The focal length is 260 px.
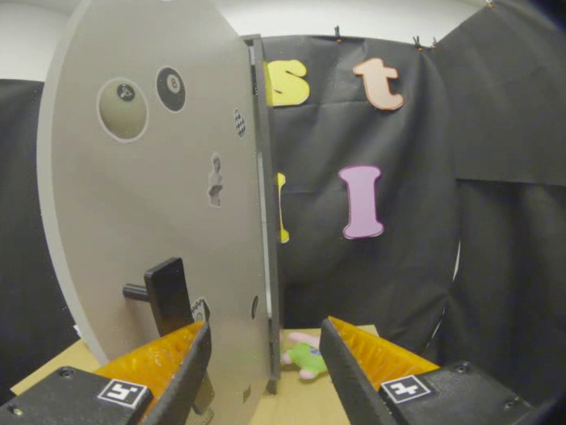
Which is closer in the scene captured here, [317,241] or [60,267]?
[60,267]

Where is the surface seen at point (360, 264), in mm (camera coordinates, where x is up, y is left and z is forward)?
(-242, -326, 1049)

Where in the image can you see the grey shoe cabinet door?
(151, 193)

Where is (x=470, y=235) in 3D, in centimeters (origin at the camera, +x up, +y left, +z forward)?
(-9.1, -77.9, 88.8)

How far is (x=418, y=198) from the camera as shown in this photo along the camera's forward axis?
986 millimetres

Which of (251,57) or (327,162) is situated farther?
(327,162)

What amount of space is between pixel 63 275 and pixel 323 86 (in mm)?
1070

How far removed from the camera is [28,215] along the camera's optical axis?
0.78 metres

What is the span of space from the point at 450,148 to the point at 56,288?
1.95m

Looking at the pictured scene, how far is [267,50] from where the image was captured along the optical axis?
91.0 centimetres

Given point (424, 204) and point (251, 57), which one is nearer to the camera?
point (251, 57)

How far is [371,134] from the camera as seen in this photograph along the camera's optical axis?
95.9 centimetres

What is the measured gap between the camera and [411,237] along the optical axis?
39.84 inches

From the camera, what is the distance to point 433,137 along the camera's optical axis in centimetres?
93.9

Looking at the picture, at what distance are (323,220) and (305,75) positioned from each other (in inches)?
26.35

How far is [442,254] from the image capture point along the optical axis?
1.00 metres

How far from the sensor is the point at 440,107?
2.991ft

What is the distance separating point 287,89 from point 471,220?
938mm
